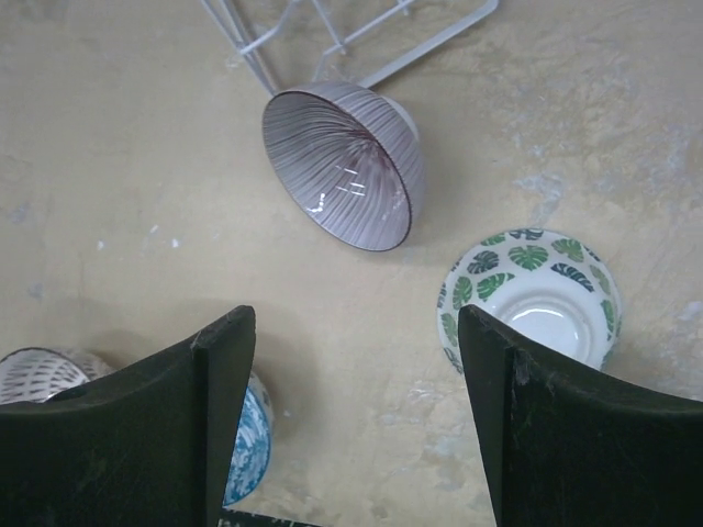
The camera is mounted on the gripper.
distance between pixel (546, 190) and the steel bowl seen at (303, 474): Steel bowl not visible.
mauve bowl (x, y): (346, 165)
